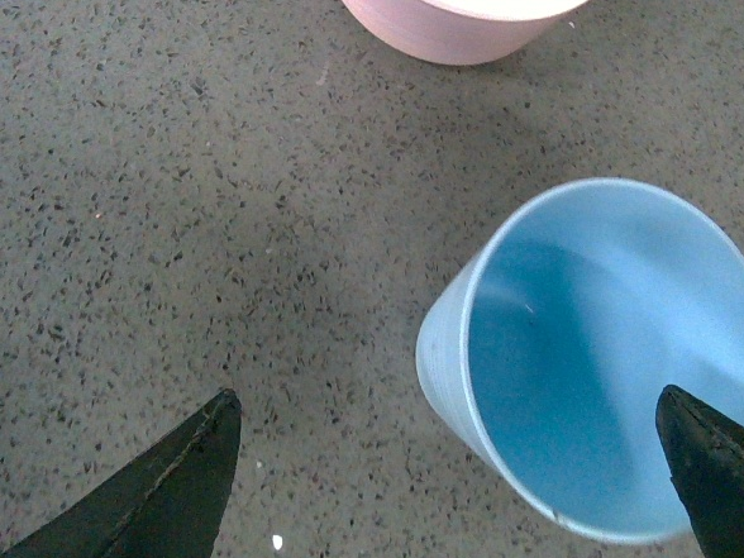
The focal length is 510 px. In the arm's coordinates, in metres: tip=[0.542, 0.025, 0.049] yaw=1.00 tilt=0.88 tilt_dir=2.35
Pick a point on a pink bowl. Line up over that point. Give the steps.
Pink bowl: pixel (446, 25)
Spot straight below the gripper: (444, 401)
Gap right in the image ≈ 0.009 m
Gap up in the image ≈ 0.117 m
Image right, in the arm's axes = (cos(yaw), sin(yaw)) = (cos(1.00), sin(1.00)) = (0.540, 0.841)
Image up, in the arm's axes = (-sin(yaw), cos(yaw)) = (-0.841, 0.540)
Move = gap right * image right + gap up * image up = 0.009 * (0.540, 0.841) + 0.117 * (-0.841, 0.540) = (-0.094, 0.071) m
New position = tip + move = (0.542, 0.025) + (-0.094, 0.071) = (0.448, 0.096) m
Distance to move = sqrt((-0.094)^2 + 0.071^2) = 0.118 m
Lined up to begin with (within 0.02 m)? 0.118 >= 0.02, so no
